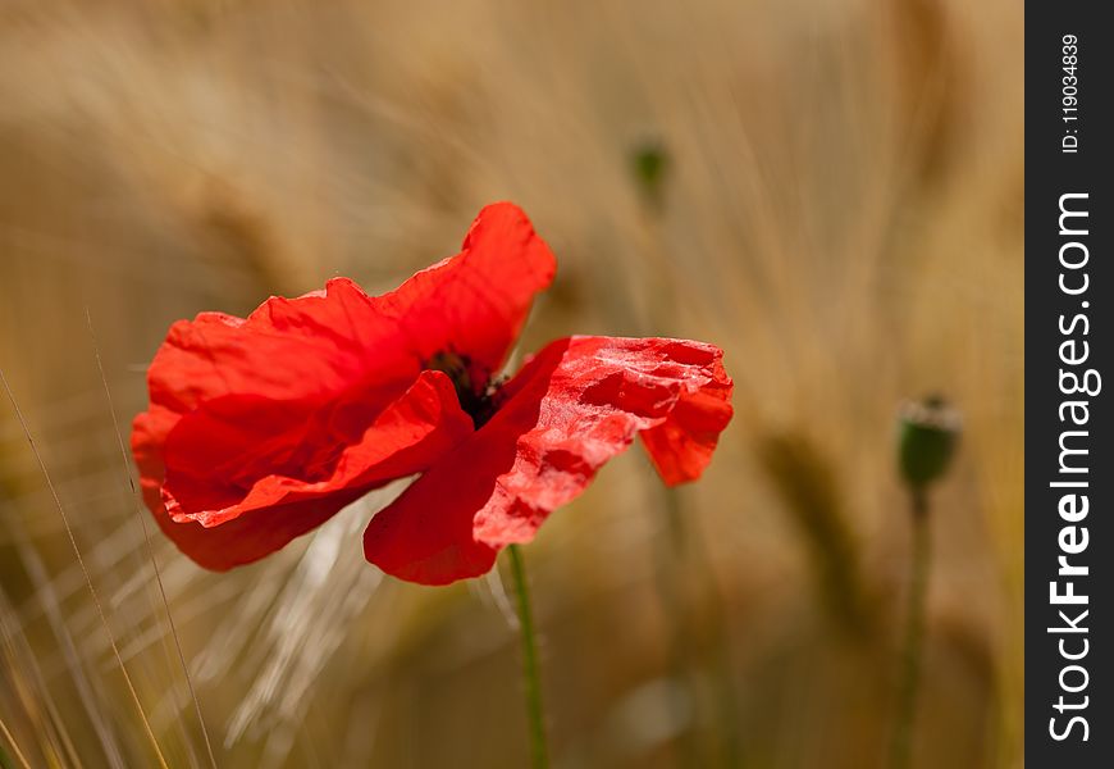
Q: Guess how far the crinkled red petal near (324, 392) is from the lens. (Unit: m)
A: I'd say 0.240 m.
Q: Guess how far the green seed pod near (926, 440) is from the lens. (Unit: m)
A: I'd say 0.289 m.
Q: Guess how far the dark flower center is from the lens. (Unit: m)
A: I'd say 0.256 m.
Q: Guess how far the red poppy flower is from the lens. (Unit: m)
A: I'd say 0.223 m.
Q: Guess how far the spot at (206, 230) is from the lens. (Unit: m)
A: I'd say 0.346 m.
